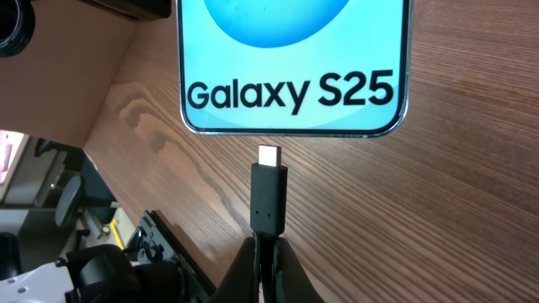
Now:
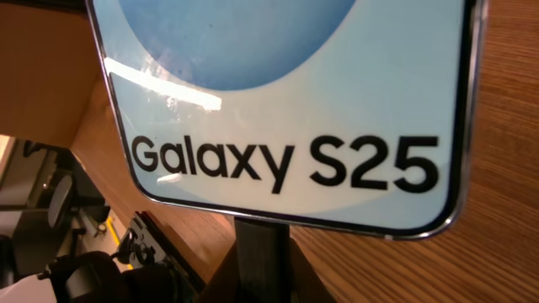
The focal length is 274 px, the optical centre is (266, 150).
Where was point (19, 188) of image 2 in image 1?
[28, 187]
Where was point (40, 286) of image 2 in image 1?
[58, 273]
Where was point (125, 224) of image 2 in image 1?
[134, 222]
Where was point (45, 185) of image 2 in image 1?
[52, 185]
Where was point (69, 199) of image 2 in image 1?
[77, 198]
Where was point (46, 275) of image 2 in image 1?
[63, 263]
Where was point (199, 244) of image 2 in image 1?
[206, 244]
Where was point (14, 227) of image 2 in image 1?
[20, 226]
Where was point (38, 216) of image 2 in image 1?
[44, 216]
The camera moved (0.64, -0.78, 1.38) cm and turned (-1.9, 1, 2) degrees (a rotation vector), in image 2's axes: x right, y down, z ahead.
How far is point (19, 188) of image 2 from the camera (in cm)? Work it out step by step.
Same point in image 1: (28, 187)
Lens distortion: small
Without the rotation = (28, 187) rotated by (1.9, -1, -2) degrees = (22, 187)
Shift in x = 22 − 19 = 3 px, too small to triangulate
Estimated depth ≈ 187.6 cm
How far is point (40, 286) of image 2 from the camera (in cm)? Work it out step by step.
Same point in image 1: (58, 273)
Lens distortion: small
Without the rotation = (58, 273) rotated by (1.9, -1, -2) degrees = (58, 271)
Shift in x = 58 − 40 = 18 px
Pixels from centre = 58 − 266 = -208 px
Depth = (focal length × move right − pixels from centre × move ahead) ÷ shift = (274 × 0.64 − (-208) × 1.38) ÷ 18 = (175.36 − (-287.04)) ÷ 18 = 462.4 ÷ 18 = 25.7 cm
